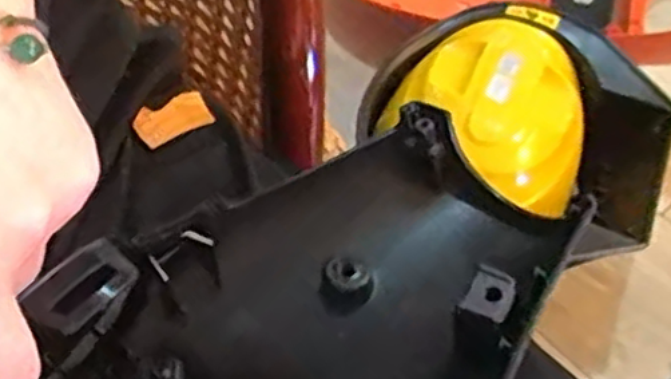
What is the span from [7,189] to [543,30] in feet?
2.42

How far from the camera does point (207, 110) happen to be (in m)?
0.39

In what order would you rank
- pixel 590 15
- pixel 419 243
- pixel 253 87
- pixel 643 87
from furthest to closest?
1. pixel 590 15
2. pixel 643 87
3. pixel 253 87
4. pixel 419 243

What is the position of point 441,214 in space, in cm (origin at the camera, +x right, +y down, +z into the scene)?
(3.9, 0.9, 30.7)

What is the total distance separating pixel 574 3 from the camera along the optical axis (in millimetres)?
999

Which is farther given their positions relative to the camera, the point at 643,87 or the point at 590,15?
the point at 590,15

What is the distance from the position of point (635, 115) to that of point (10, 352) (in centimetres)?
72.7

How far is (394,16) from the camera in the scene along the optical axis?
95.6cm

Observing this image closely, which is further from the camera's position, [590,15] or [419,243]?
[590,15]

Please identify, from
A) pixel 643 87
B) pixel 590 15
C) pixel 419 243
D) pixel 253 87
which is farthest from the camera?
pixel 590 15

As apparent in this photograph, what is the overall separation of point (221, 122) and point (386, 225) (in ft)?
0.38

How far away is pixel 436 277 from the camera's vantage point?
0.30 metres

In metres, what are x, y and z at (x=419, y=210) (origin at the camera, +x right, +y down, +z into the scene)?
(0.030, 0.008, 0.306)

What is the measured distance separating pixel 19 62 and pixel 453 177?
0.17 meters

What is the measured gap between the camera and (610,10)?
982 mm

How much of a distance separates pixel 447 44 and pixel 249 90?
1.285ft

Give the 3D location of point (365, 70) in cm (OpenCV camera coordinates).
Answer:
(3.6, -14.8, 99.1)

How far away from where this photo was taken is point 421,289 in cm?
30.0

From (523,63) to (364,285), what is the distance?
594mm

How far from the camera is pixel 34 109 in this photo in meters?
0.21

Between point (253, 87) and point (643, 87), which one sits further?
point (643, 87)

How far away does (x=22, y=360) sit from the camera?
0.22 meters

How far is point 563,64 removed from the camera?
84.9 cm
